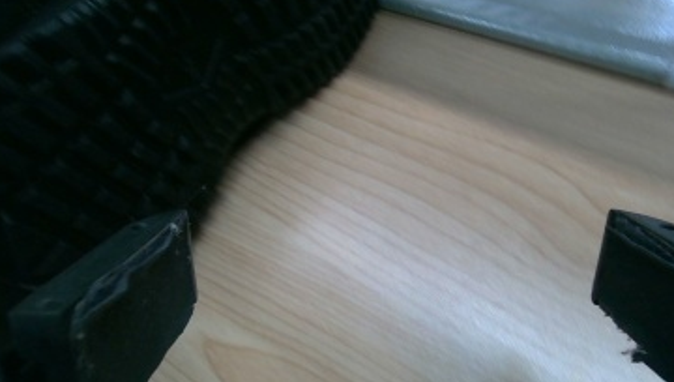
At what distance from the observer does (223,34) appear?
0.545 ft

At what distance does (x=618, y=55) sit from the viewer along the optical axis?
0.19 m

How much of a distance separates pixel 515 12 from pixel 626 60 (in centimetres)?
6.4

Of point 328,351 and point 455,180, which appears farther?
point 455,180

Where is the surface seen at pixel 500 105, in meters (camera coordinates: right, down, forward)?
(0.078, -0.041, 0.191)

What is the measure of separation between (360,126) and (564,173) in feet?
0.31

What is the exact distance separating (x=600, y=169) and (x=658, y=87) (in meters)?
0.06

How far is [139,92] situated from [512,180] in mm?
147

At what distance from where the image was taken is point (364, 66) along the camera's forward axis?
0.22 m

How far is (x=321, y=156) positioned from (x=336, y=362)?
0.305 feet

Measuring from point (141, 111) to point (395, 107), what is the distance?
11.4 cm

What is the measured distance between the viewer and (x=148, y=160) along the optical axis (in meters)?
0.15

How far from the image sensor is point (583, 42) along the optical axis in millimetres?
199

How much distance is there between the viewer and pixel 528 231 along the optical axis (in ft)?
0.51

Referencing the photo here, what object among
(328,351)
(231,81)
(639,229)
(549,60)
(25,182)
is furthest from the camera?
(549,60)

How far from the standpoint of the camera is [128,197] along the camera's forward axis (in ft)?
0.48

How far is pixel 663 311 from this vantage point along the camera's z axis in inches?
2.74

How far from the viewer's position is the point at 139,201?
0.15 meters

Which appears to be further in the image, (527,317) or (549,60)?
(549,60)

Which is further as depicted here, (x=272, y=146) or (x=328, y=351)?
(x=272, y=146)

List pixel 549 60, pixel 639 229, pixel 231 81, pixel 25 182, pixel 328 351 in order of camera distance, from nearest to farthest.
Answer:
pixel 639 229 < pixel 25 182 < pixel 328 351 < pixel 231 81 < pixel 549 60

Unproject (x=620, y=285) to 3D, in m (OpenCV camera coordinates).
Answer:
(0.058, 0.019, 0.079)

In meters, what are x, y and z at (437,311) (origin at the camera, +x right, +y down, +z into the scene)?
(0.036, 0.044, 0.145)
